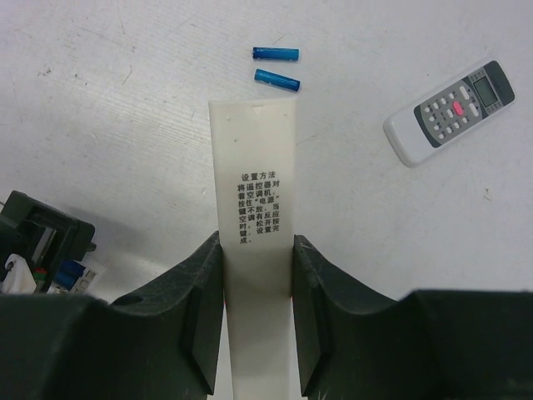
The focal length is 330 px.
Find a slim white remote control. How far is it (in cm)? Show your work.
Location: (469, 99)
Edges: (393, 147), (506, 76)
Apparent size = √((506 - 393)² + (147 - 76)²) = 133 px
Physical size ≈ 13.3 cm
Distance from the camera = focal length · physical size / apparent size = 330 · 13.3 / 133 = 33.0 cm
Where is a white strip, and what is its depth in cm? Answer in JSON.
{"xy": [252, 132], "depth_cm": 11.4}
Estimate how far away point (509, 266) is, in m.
0.342
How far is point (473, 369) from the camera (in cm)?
3.0
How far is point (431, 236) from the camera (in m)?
0.332
